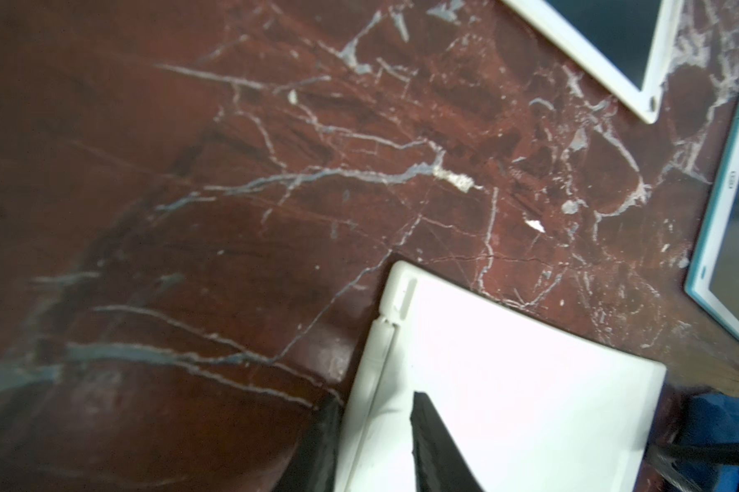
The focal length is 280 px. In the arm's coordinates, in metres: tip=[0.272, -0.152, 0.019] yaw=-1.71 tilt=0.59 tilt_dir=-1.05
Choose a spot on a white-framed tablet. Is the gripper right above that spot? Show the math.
White-framed tablet: at (616, 37)
Where the gripper would land: (366, 394)
Error right in the image ≈ 0.135 m
Error up in the image ≈ 0.141 m
Image right, in the arm's axes = (cos(yaw), sin(yaw)) = (cos(-1.71), sin(-1.71)) = (-0.139, -0.990)
Image up, in the arm's axes = (-sin(yaw), cos(yaw)) = (0.990, -0.139)
Move = error right · image right + error up · image up = 0.135 · (-0.139, -0.990) + 0.141 · (0.990, -0.139) = (0.121, -0.153) m
Goal = tip + move = (0.272, -0.152) + (0.121, -0.153) = (0.393, -0.305) m
Length of the move = √(0.121² + (-0.153)²) = 0.195 m
Lined up (within 0.02 m)? 0.195 ≥ 0.02, so no
